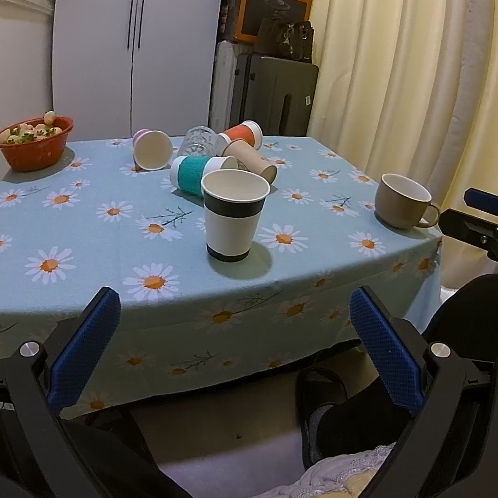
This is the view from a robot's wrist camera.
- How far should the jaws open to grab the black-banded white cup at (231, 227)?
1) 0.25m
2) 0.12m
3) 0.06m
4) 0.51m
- 3)
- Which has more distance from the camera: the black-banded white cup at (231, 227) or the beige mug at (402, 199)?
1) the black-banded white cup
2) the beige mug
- 2)
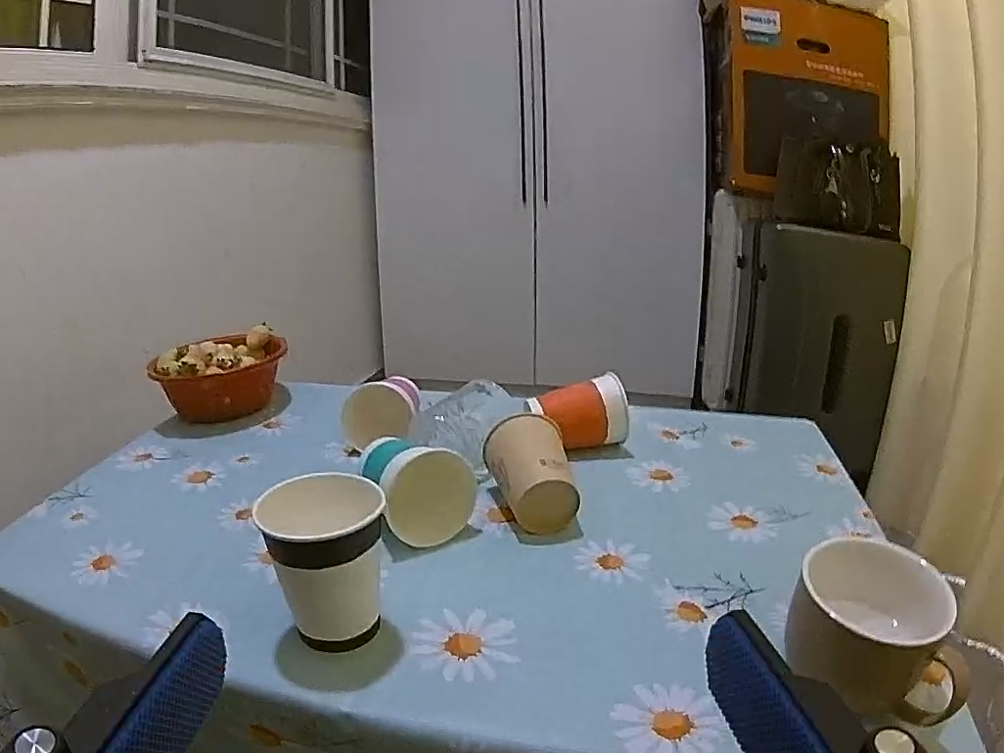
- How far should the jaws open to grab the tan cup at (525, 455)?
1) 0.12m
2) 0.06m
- 2)
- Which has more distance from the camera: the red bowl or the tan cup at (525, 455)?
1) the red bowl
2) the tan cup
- 1)
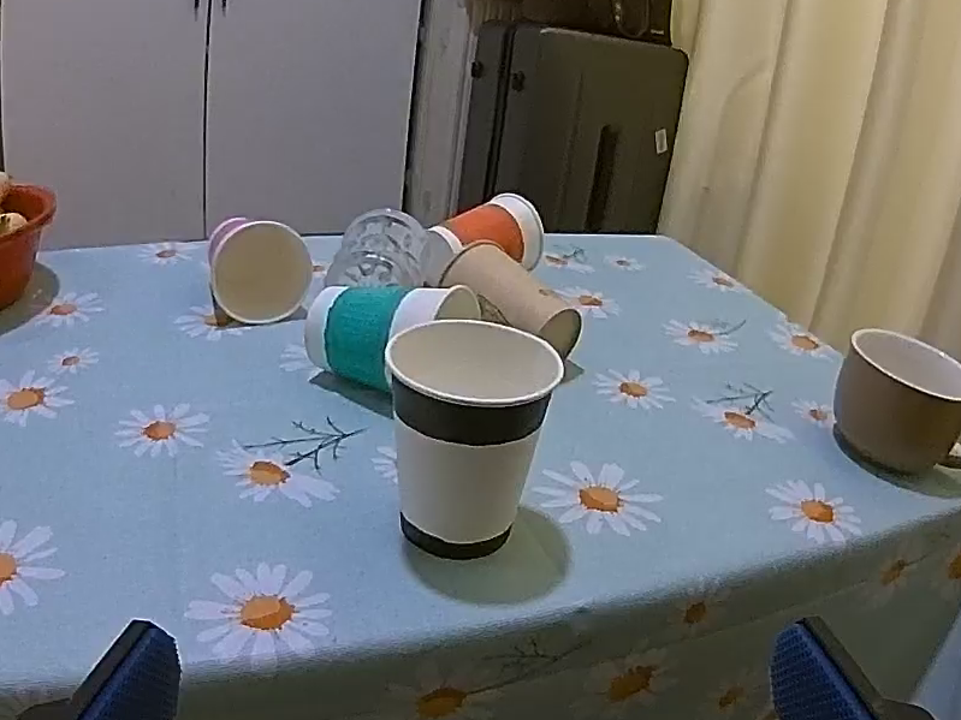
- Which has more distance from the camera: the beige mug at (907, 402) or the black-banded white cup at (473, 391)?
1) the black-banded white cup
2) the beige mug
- 2)
